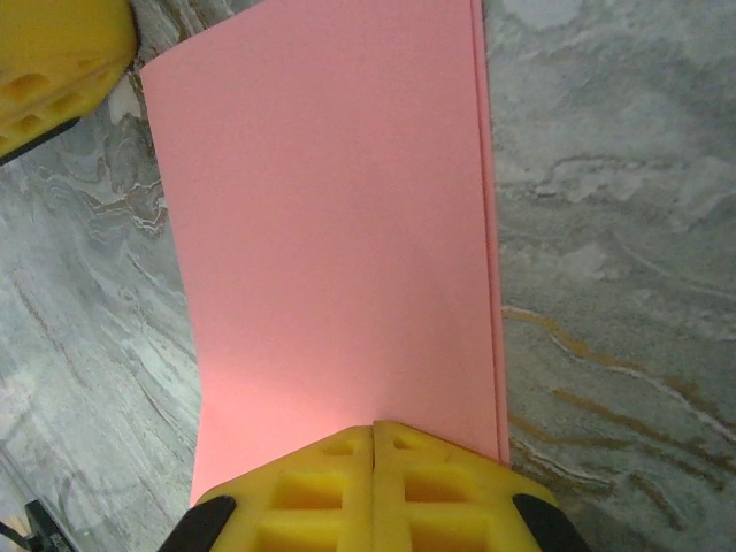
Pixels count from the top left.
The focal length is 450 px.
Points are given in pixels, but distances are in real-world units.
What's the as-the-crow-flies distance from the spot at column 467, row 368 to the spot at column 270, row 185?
About 0.057 m
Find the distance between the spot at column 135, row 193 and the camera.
About 0.145 m
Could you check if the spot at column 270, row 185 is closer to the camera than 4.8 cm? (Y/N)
N
